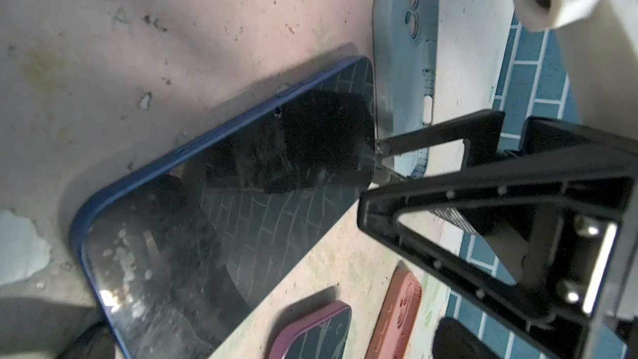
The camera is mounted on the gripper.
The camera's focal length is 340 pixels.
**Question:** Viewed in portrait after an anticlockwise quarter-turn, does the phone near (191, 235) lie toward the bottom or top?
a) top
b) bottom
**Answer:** b

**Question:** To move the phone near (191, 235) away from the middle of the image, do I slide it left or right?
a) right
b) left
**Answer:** b

